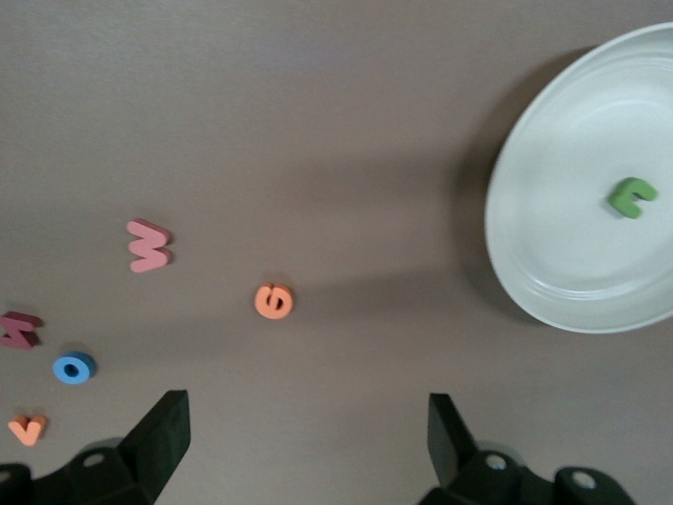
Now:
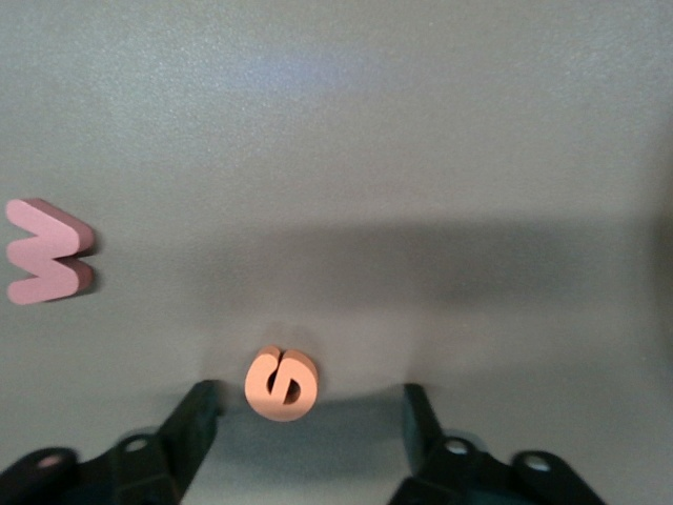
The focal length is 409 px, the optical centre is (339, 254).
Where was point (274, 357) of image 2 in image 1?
[268, 287]
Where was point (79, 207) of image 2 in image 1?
[160, 221]
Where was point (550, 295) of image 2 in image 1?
[404, 246]
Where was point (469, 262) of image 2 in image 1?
[362, 233]
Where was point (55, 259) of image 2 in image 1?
[153, 249]
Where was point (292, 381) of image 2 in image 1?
[279, 299]
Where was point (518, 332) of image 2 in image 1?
[390, 265]
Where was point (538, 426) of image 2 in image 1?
[405, 310]
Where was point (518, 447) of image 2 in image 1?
[396, 321]
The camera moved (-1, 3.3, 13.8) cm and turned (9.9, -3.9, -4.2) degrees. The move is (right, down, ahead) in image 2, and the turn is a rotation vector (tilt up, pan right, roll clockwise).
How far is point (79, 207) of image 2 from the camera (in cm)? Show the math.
Match in image 1: (160, 221)
Lens distortion: small
Corrected for the turn = (160, 221) rotated by (-9.9, 3.9, 4.2) degrees = (193, 280)
Disparity in x = 193 − 79 = 114 px
Pixels from centre = 193 − 339 = -146 px
Depth = (focal length × move right − pixels from centre × move ahead) / disparity = (409 × (-1) − (-146) × 13.8) / 114 = (-409 − (-2014.8)) / 114 = 1605.8 / 114 = 14.1 cm
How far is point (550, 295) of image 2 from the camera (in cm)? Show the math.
Match in image 1: (404, 246)
Lens distortion: small
Corrected for the turn = (404, 246) rotated by (-9.9, 3.9, 4.2) degrees = (432, 323)
Disparity in x = 432 − 550 = -118 px
Pixels from centre = 432 − 339 = 93 px
Depth = (focal length × move right − pixels from centre × move ahead) / disparity = (409 × (-1) − 93 × 13.8) / (-118) = (-409 − 1283.4) / (-118) = -1692.4 / (-118) = 14.3 cm
